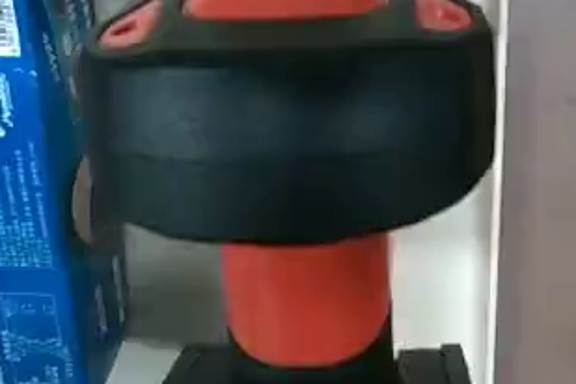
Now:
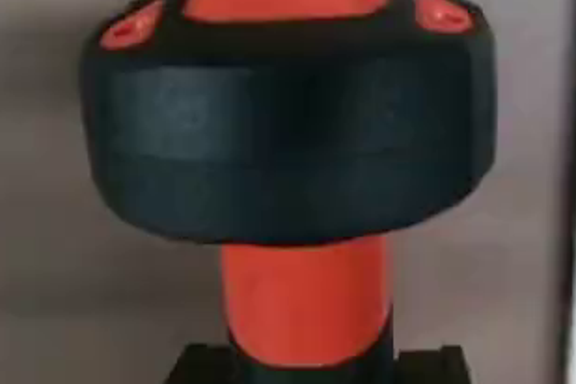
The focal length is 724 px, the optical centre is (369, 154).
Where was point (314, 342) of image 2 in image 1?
moved
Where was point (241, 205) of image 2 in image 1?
on the gripper
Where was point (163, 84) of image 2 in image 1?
on the gripper
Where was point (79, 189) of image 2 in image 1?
out of view
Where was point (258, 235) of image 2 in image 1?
on the gripper
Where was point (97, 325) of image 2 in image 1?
out of view
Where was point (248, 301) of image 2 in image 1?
on the gripper
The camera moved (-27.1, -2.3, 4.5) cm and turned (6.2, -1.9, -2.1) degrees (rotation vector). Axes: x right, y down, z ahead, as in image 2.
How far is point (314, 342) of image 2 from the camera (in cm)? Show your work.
In image 1: it moved, so can't triangulate
Depth by eye ≈ 10.5 cm
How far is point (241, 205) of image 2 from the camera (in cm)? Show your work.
In image 1: it moves with the camera, so can't triangulate
Depth by eye ≈ 8.3 cm
